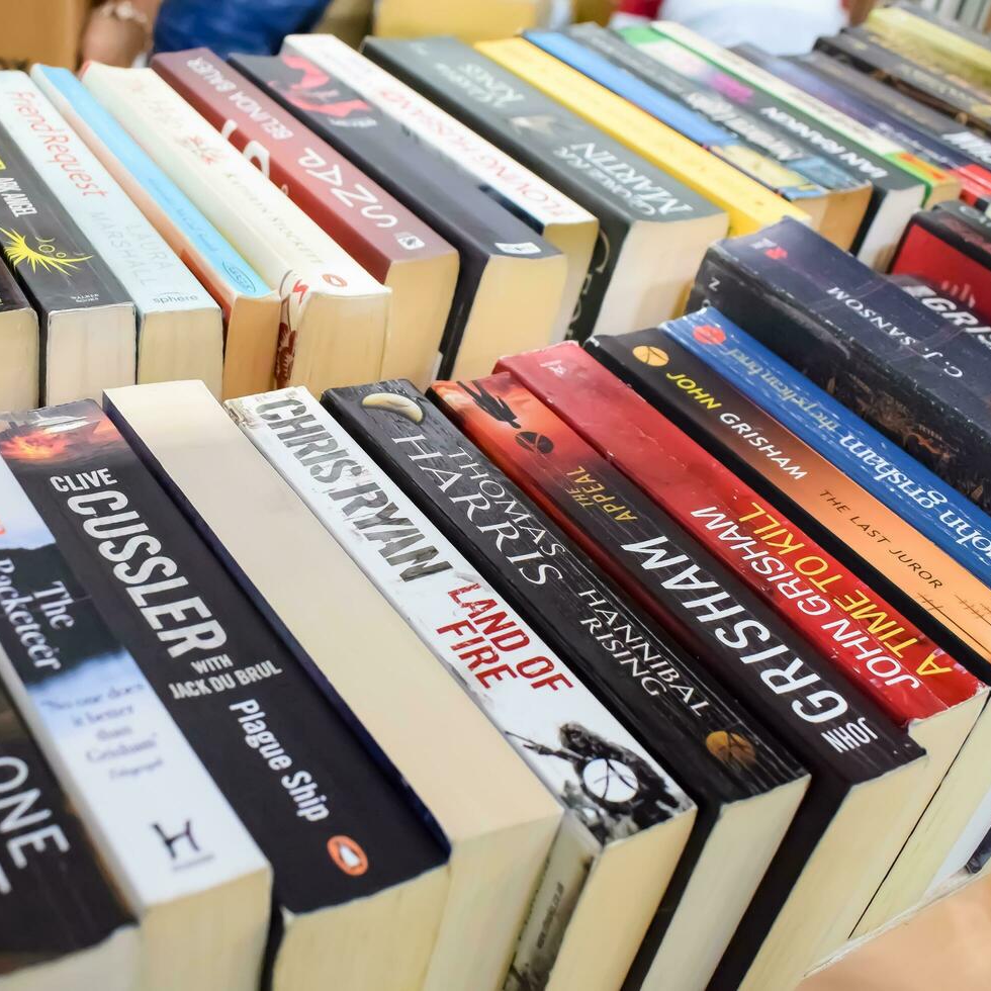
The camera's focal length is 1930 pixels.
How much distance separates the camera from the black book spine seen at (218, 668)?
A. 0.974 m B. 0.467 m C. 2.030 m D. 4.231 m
B
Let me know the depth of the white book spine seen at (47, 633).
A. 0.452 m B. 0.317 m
A
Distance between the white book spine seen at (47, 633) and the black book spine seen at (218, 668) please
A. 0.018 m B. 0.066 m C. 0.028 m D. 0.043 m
D
